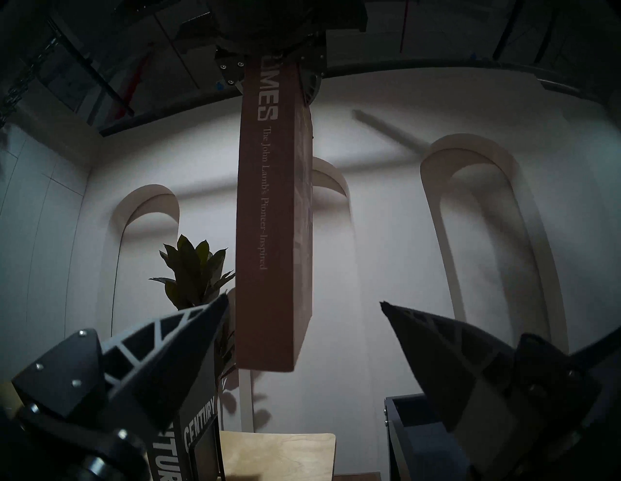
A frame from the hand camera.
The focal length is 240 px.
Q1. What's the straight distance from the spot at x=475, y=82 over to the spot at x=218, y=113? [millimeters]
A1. around 2325 millimeters

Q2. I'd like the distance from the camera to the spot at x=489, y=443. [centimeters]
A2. around 5.0 centimeters

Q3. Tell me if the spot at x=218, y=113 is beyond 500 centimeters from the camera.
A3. no

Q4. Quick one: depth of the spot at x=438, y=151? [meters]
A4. around 1.803 meters

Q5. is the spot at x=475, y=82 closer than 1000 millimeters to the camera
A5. no

